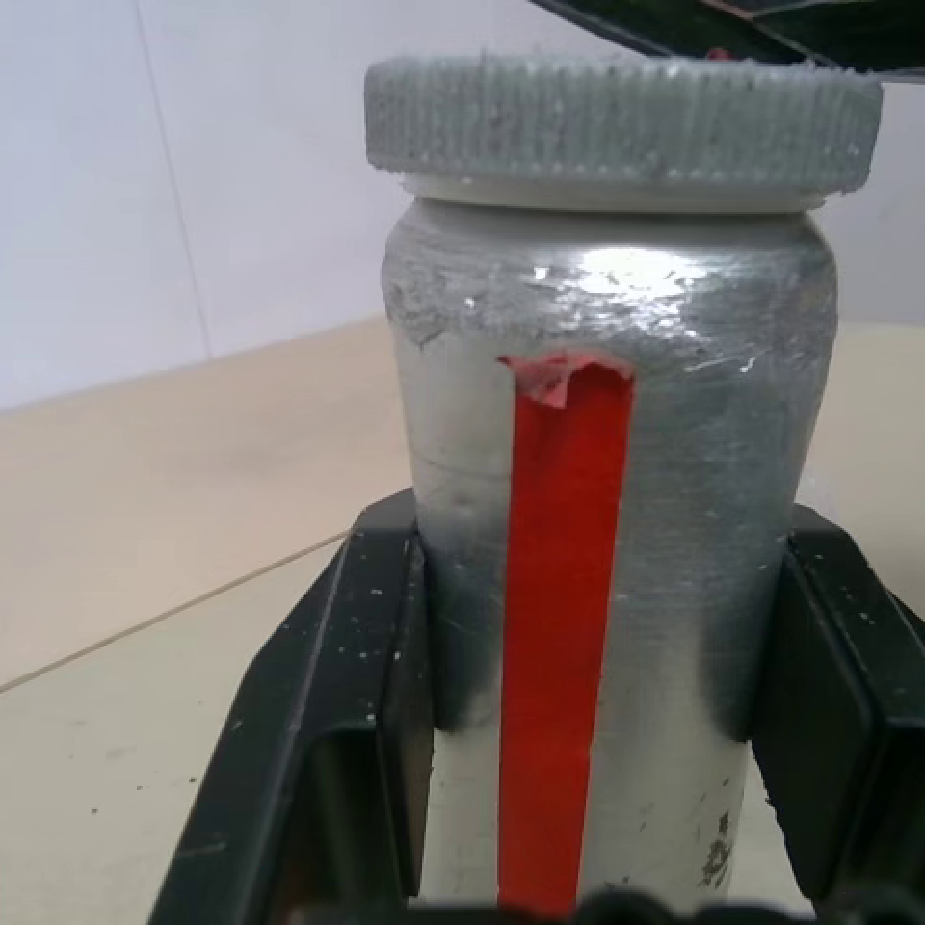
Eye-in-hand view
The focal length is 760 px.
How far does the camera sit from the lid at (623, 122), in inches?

2.2

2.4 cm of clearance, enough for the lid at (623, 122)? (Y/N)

Y

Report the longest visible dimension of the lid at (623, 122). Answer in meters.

0.042

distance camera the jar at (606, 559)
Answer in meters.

0.064

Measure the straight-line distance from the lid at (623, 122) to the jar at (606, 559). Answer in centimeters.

3.4

